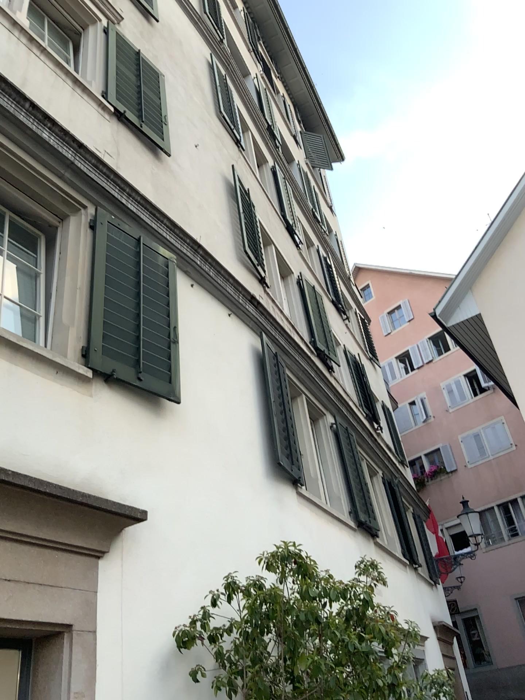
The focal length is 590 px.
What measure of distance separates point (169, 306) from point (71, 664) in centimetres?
251

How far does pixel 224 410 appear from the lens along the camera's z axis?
4785mm

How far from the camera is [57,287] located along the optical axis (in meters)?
3.82

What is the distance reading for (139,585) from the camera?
3230 millimetres

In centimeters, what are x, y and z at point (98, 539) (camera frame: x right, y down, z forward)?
(-85, 98, 303)

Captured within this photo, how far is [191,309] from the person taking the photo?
4867mm

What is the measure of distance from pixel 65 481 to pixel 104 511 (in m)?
0.25

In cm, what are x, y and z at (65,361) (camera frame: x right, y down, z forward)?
(-116, 7, 343)

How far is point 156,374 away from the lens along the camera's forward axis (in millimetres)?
3947

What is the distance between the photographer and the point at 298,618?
306 cm

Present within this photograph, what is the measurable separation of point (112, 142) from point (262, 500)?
323 cm

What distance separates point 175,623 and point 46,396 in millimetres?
1474

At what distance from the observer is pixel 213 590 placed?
3.73 m

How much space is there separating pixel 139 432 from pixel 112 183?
193 cm

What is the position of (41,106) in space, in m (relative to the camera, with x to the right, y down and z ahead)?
(-1.57, -1.70, 4.14)

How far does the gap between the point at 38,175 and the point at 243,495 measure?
277 cm

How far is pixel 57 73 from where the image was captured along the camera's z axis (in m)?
4.56

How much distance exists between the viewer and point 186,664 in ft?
10.6
